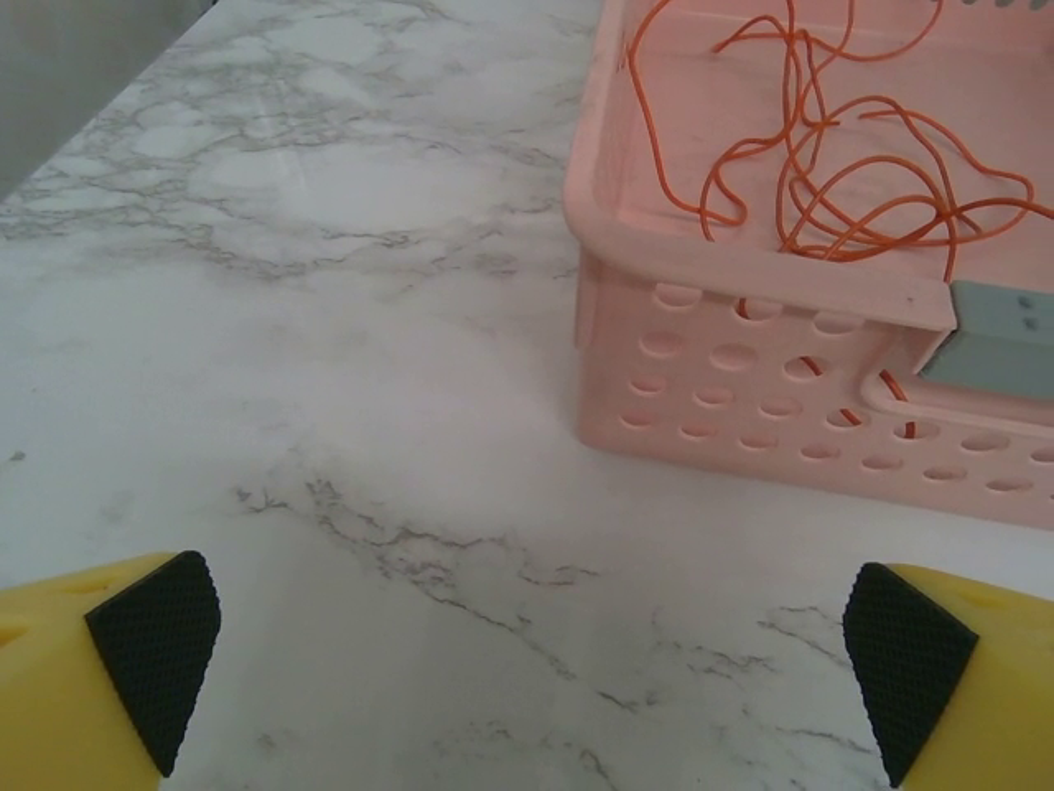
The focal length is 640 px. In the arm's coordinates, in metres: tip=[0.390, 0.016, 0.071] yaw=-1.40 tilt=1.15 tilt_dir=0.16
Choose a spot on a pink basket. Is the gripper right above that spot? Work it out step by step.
Pink basket: pixel (741, 379)
Going straight down, the gripper lands at: (524, 689)
Error right in the image ≈ 0.042 m
Error up in the image ≈ 0.049 m
Image right, in the arm's axes = (cos(yaw), sin(yaw)) = (cos(-1.40), sin(-1.40)) = (0.170, -0.985)
Image up, in the arm's axes = (-sin(yaw), cos(yaw)) = (0.985, 0.170)
Move = error right · image right + error up · image up = 0.042 · (0.170, -0.985) + 0.049 · (0.985, 0.170) = (0.055, -0.033) m
New position = tip + move = (0.390, 0.016) + (0.055, -0.033) = (0.445, -0.017) m
Length of the move = √(0.055² + (-0.033)²) = 0.064 m
Lined up (within 0.02 m)? 0.064 ≥ 0.02, so no
